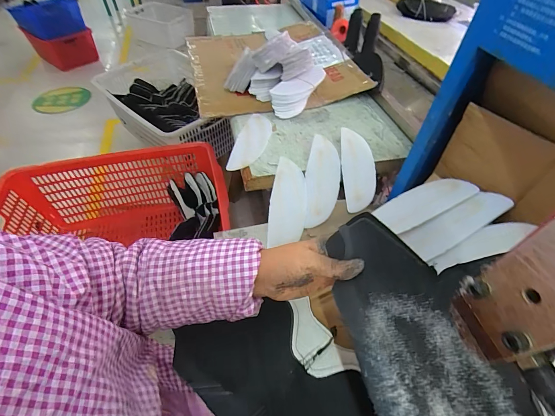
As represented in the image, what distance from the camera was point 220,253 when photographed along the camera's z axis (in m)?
0.329

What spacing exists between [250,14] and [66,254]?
1.434 metres

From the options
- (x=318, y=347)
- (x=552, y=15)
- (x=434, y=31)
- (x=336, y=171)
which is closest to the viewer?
(x=552, y=15)

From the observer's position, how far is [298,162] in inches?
24.84

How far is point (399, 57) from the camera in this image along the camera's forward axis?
3.121 ft

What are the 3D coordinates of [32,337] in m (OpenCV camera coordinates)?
(-0.166, 0.088, 0.196)

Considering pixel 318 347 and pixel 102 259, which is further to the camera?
pixel 318 347

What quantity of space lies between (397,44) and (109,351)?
1.081 m

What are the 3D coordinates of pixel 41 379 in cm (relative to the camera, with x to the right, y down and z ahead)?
(-15.5, 11.3, 19.0)

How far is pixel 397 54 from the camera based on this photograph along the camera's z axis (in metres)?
0.945

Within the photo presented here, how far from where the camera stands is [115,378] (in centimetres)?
26.4

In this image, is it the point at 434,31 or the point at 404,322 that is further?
the point at 434,31

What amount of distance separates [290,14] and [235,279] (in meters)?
1.259

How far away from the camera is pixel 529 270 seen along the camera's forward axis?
0.370 ft

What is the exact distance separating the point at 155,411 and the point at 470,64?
561mm

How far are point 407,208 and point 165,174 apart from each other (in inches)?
29.49

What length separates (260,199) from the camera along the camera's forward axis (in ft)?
4.968

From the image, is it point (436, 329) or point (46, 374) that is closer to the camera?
point (46, 374)

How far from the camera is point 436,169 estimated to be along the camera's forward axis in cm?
50.0

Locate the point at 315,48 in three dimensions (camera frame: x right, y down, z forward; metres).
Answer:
(0.123, -0.519, 0.940)

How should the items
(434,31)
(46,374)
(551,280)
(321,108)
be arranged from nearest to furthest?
(551,280)
(46,374)
(321,108)
(434,31)

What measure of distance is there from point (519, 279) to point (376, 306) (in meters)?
0.176

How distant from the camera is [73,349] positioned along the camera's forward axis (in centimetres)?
22.3
